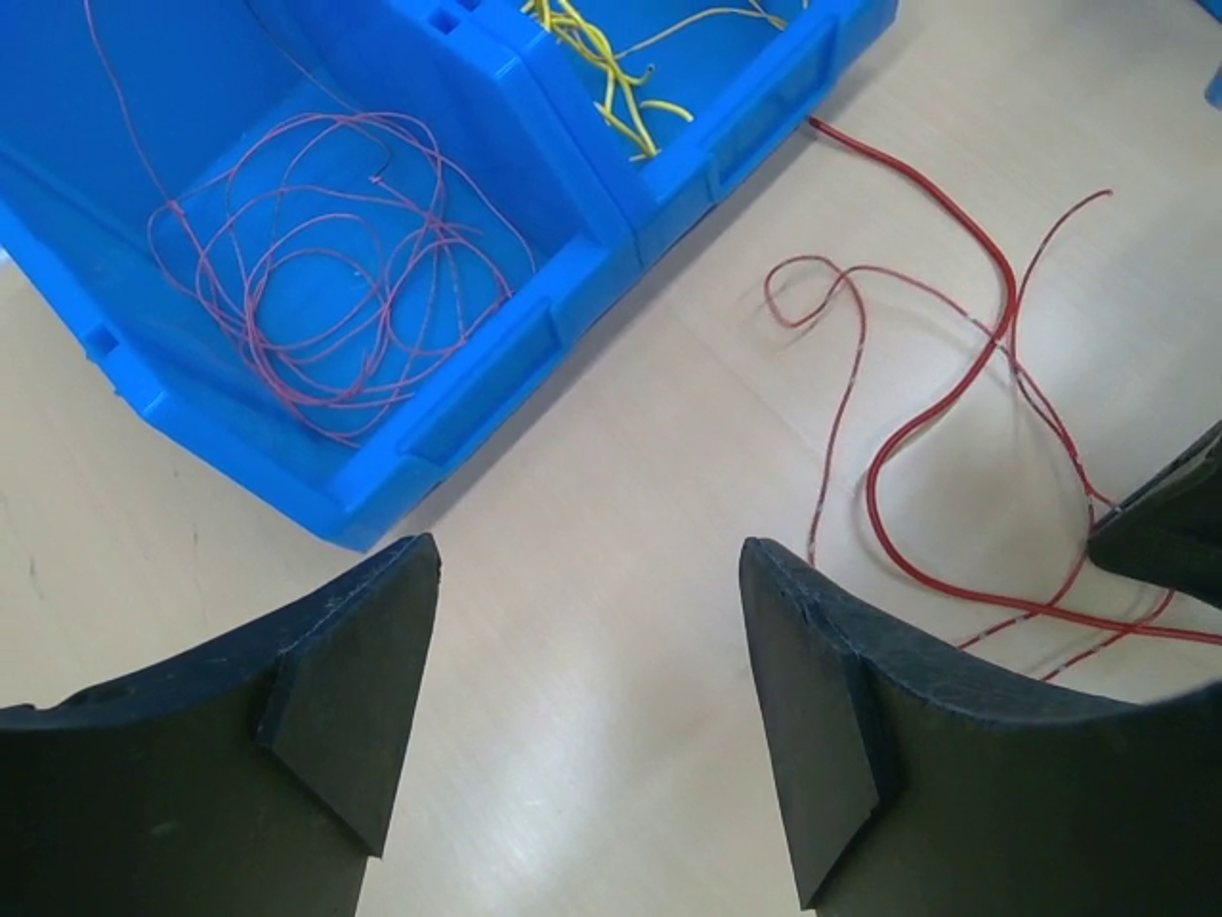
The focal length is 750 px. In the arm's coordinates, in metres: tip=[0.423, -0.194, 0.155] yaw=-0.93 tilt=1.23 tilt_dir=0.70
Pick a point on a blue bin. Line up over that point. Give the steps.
Blue bin: at (205, 71)
Spot straight below the gripper: (670, 633)
Offset right in the picture ~ -0.196 m
Offset up in the picture ~ 0.250 m
Picture right, in the arm's axes = (cos(yaw), sin(yaw)) = (cos(-0.93), sin(-0.93)) = (0.598, -0.802)
Picture up, in the arm's axes = (-sin(yaw), cos(yaw)) = (0.802, 0.598)
Move = offset right * picture right + offset up * picture up = -0.196 * (0.598, -0.802) + 0.250 * (0.802, 0.598) = (0.083, 0.307) m
Goal = tip + move = (0.423, -0.194) + (0.083, 0.307) = (0.506, 0.113) m
Distance to move = sqrt(0.083**2 + 0.307**2) = 0.318 m
Already lined up (within 0.02 m)? 0.318 >= 0.02, so no
